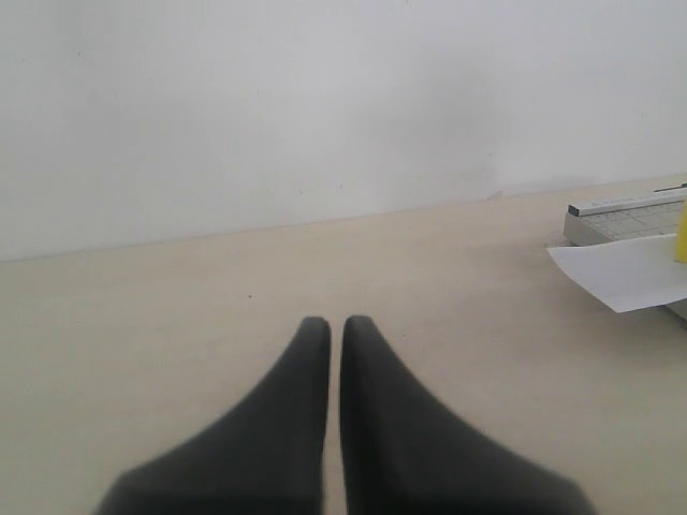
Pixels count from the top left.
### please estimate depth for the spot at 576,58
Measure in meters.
Around 0.671 m.

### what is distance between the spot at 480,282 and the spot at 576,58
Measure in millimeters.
That's roughly 342 mm.

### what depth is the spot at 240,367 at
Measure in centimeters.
I'd estimate 44.9 cm.

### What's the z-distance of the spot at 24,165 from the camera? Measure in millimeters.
603 mm, roughly.

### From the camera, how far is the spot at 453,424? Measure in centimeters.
Approximately 7.3 cm.

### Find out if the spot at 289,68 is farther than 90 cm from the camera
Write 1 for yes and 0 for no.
0

